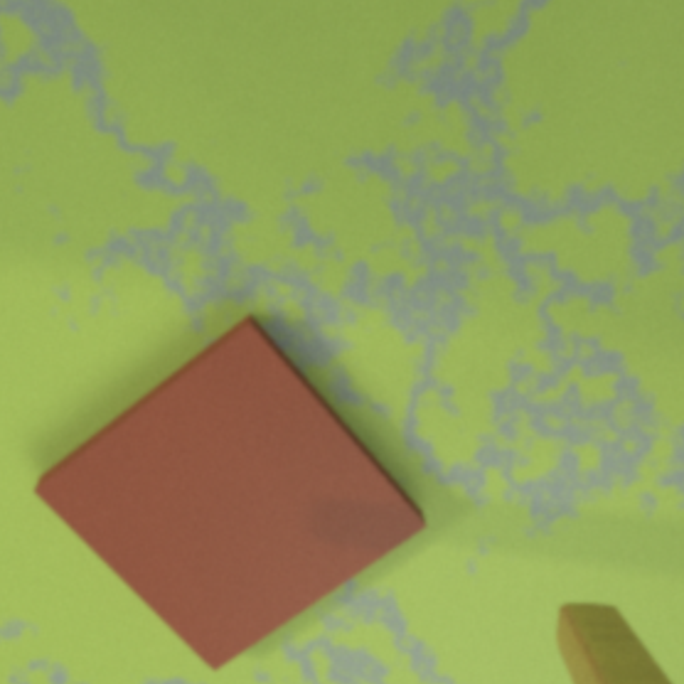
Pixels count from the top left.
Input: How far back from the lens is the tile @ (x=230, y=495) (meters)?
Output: The camera is 0.174 meters from the tile @ (x=230, y=495).
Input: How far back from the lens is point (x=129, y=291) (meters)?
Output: The camera is 0.166 meters from point (x=129, y=291).
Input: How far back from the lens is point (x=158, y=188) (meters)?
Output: The camera is 0.160 meters from point (x=158, y=188).
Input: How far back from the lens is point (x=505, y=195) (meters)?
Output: The camera is 0.165 meters from point (x=505, y=195).
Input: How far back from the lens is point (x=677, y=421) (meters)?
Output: The camera is 0.181 meters from point (x=677, y=421).
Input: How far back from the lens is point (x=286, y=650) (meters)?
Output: The camera is 0.193 meters from point (x=286, y=650).
